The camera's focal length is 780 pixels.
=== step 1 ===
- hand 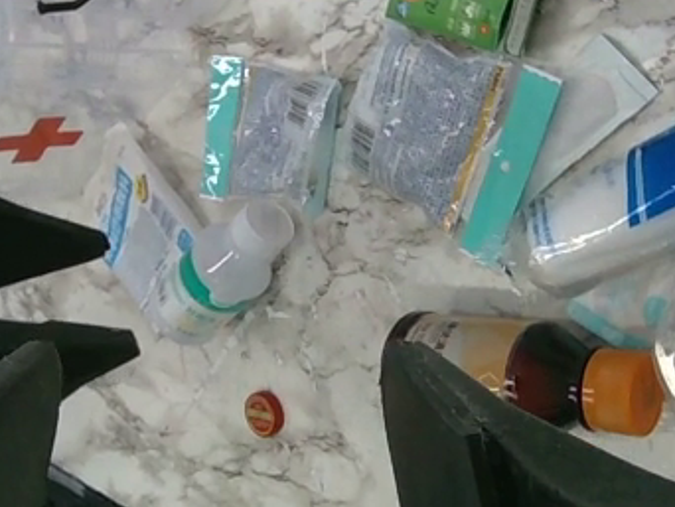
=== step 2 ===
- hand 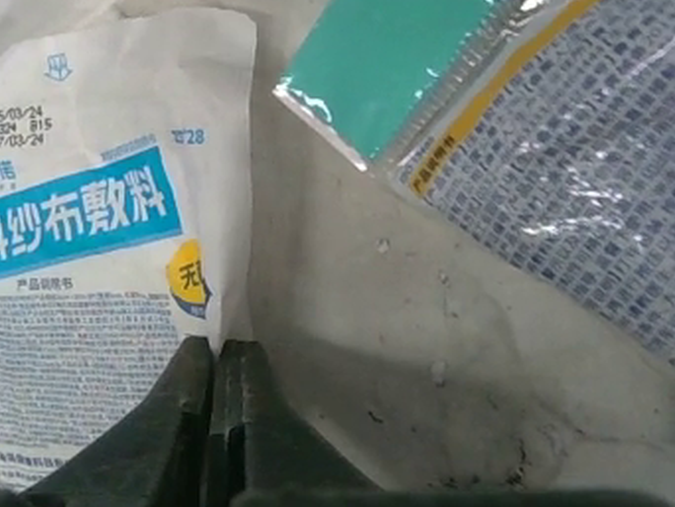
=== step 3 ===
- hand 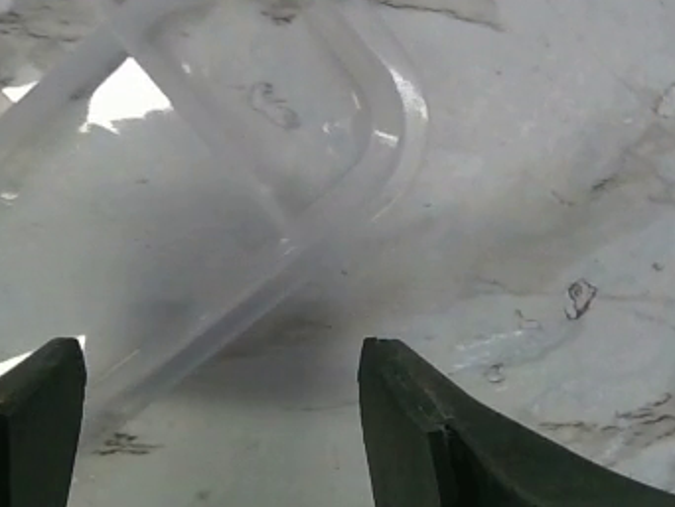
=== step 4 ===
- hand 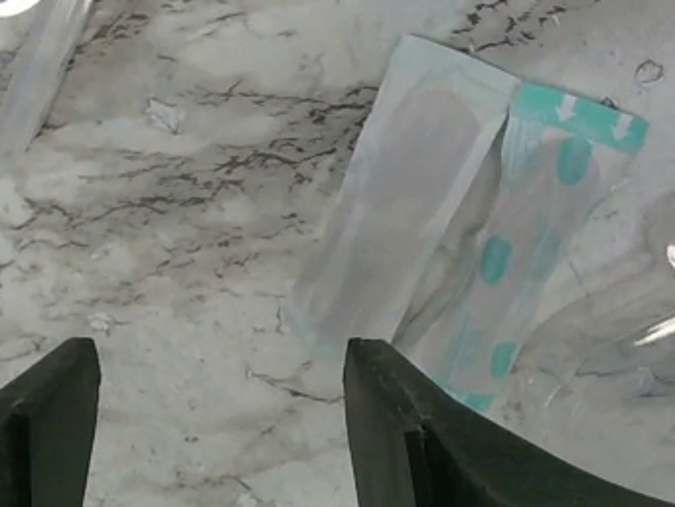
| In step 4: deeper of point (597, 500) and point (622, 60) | point (622, 60) |
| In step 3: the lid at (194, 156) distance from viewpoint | 164 millimetres |
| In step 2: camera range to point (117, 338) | 154 millimetres |
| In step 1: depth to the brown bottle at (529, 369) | 279 millimetres |
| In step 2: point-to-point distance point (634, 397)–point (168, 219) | 83 millimetres |
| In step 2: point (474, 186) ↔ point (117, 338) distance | 83 millimetres |
